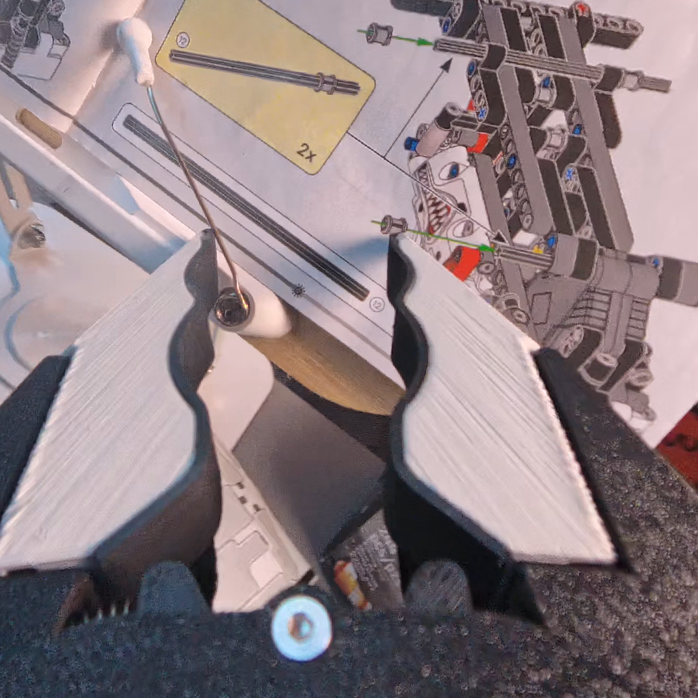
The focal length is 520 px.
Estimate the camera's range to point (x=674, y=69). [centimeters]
13.2
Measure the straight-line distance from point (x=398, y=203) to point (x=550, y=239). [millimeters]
42
